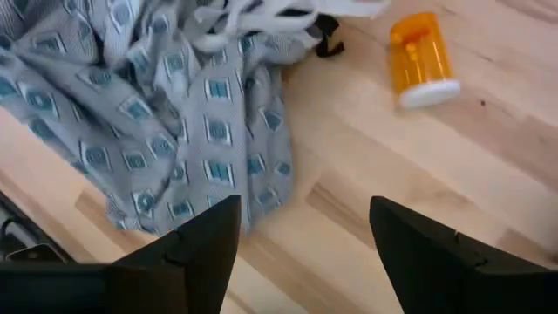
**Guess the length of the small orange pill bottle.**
about 7.7 cm

